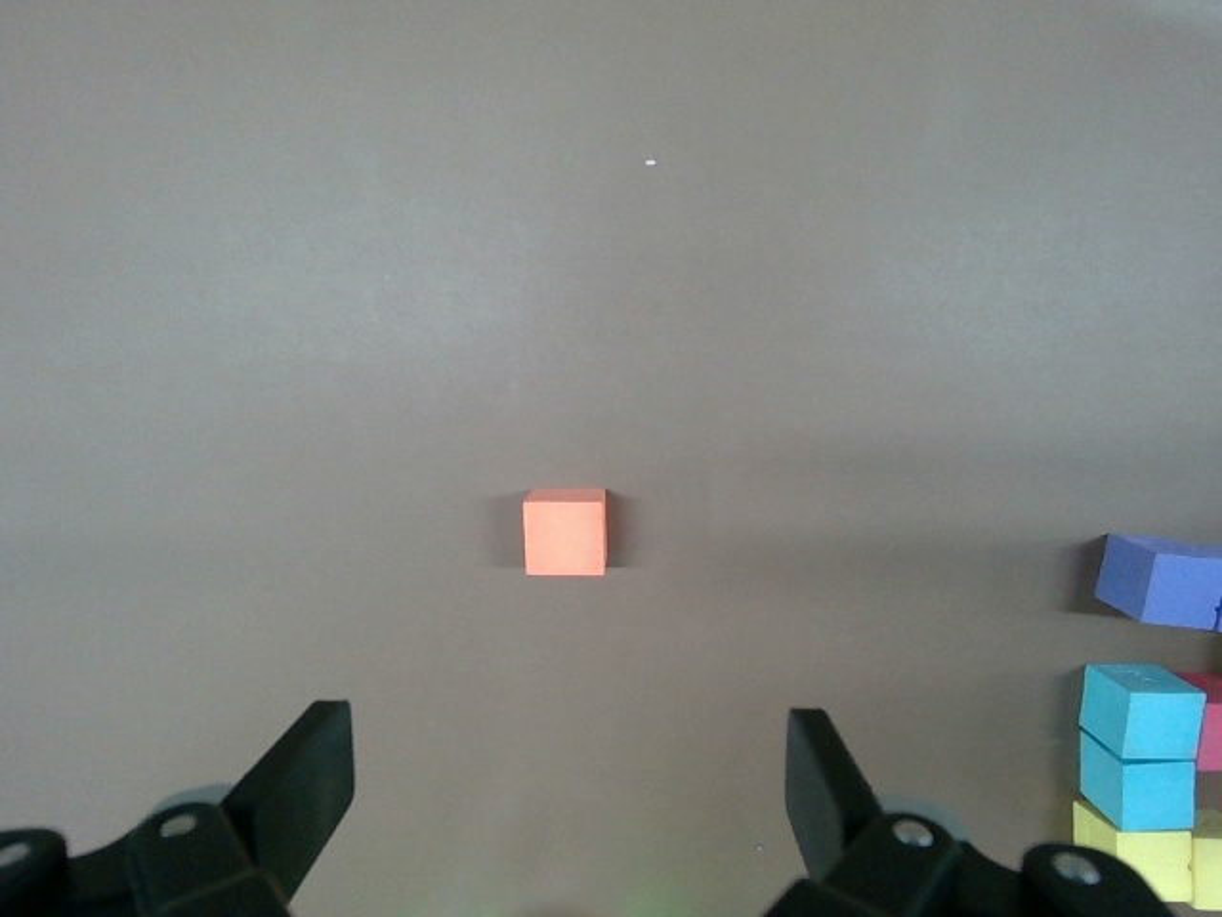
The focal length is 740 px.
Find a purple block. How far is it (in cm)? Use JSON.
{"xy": [1159, 581], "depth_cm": 58.3}
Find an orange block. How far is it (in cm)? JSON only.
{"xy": [562, 520], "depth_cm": 57.9}
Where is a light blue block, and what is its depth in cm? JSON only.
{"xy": [1142, 711], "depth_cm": 59.7}
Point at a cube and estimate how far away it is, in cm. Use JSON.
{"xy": [1159, 854], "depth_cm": 61.6}
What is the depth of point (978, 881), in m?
0.101
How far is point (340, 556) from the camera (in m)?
0.647
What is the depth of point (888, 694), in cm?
65.9
